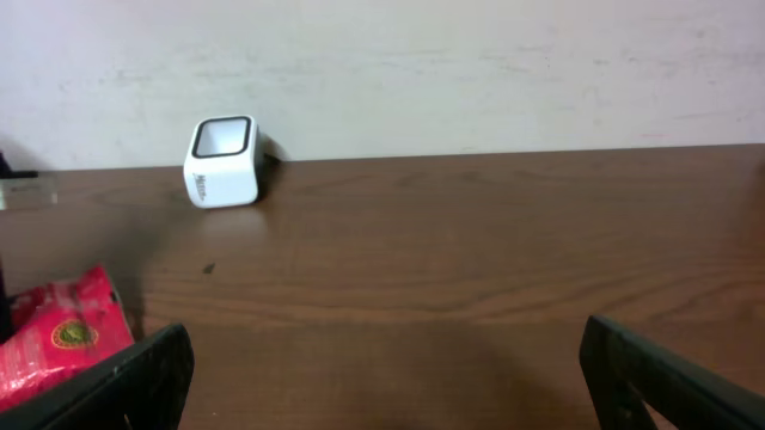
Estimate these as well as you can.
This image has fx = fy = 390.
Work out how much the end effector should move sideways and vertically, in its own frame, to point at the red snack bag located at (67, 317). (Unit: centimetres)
Left: 25.7 centimetres and down: 13.8 centimetres

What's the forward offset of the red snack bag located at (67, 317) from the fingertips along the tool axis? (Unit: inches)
7.0 inches

